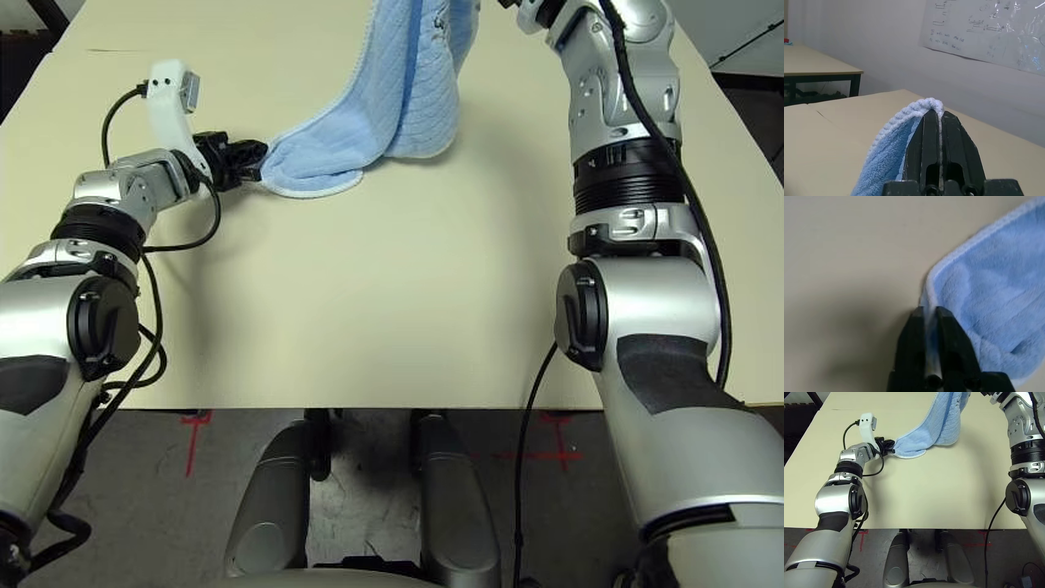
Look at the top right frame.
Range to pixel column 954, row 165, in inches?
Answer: Around 3.0 inches.
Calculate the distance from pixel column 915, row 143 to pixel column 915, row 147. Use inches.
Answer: Around 0.1 inches.
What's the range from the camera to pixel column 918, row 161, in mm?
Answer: Around 81 millimetres.
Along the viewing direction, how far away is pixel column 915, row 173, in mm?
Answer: Around 75 millimetres.
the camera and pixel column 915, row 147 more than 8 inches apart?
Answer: No.
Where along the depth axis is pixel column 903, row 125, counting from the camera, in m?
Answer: Around 0.129 metres.
